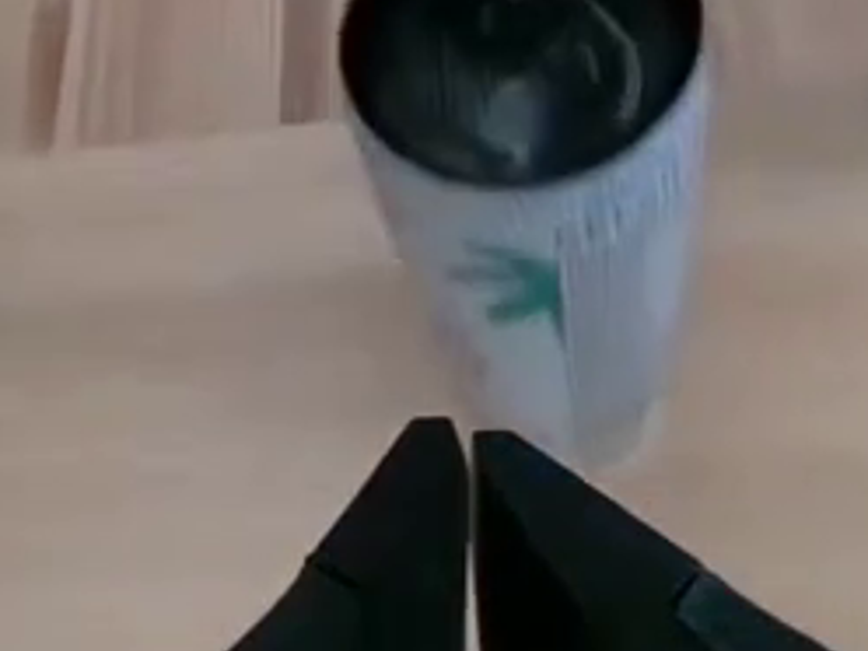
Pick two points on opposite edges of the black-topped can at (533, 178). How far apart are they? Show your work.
True span ≈ 5.5 cm
Edge pixels: (372, 178), (701, 178)
Apparent span = 701 − 372 = 329 px
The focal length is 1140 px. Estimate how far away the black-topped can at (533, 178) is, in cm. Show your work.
Depth = focal length × true span / apparent span = 1140 × 5.5 / 329 = 19.1 cm
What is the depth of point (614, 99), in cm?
17.3
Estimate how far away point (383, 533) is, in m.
0.079
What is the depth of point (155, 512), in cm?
31.6
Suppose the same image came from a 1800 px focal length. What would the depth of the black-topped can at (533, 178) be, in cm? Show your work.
Depth = focal length × true span / apparent span = 1800 × 5.5 / 329 = 30.1 cm
